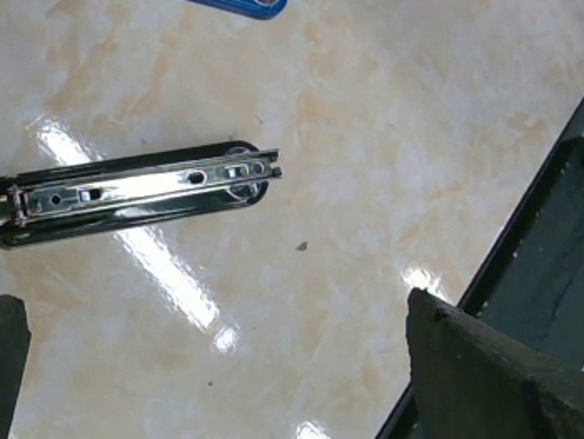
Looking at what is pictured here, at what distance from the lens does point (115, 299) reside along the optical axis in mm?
307

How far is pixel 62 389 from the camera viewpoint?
11.26 inches

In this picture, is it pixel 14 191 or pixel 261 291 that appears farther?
pixel 261 291

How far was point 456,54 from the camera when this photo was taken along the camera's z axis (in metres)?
0.500

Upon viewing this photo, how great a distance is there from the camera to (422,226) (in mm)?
454

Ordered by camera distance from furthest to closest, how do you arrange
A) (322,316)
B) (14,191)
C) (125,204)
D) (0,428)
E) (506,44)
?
(506,44)
(322,316)
(125,204)
(14,191)
(0,428)

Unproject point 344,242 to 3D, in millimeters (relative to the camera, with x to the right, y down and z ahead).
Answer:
(31, 14, 407)

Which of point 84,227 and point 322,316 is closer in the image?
point 84,227

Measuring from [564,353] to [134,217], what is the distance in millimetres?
377

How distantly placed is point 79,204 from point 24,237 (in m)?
0.030

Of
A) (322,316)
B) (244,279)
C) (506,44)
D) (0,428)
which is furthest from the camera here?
(506,44)

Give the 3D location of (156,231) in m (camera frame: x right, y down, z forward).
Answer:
(-0.069, 0.006, 0.326)

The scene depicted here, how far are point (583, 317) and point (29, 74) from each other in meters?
0.462

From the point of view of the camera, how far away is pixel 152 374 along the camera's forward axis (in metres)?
0.315

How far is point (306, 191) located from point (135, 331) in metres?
0.136

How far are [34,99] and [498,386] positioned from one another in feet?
0.840

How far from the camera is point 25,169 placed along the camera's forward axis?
28.6 centimetres

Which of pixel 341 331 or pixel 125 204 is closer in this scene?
pixel 125 204

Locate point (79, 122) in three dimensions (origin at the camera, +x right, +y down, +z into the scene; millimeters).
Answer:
(-103, -47, 305)

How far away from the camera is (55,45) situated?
302mm

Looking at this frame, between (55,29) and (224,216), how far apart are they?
5.05 inches

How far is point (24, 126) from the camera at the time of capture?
0.288 m

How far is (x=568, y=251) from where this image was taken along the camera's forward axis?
552 millimetres
